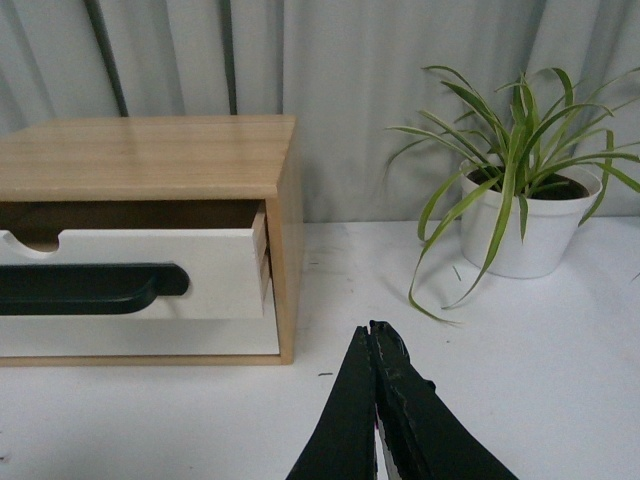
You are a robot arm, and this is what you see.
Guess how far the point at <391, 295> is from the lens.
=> I'd estimate 53.6 cm.
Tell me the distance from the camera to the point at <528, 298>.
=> Depth: 52.4 cm.
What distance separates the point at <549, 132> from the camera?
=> Maybe 54.2 cm.
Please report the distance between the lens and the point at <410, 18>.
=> The point at <410, 18> sits about 52.6 cm away.
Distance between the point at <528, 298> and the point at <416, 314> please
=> Looks like 15.7 cm.
